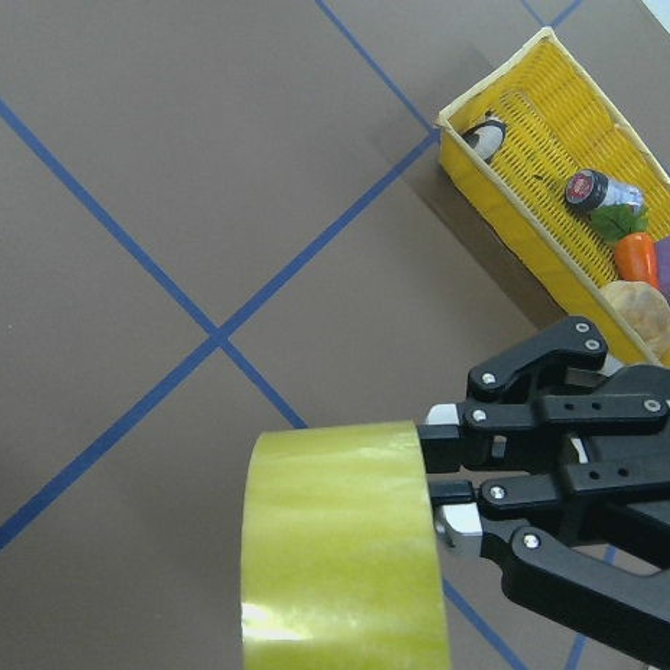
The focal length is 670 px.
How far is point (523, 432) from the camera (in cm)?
23.6
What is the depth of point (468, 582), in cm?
53.5
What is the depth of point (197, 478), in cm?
45.5
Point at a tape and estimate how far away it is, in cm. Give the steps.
Pixel: (344, 610)
Opposite edges: (242, 571), (436, 556)
Apparent size = √((436 - 242)² + (571 - 556)²) = 195 px
Physical size ≈ 5.1 cm
Depth = focal length · physical size / apparent size = 670 · 5.1 / 195 = 17.5 cm
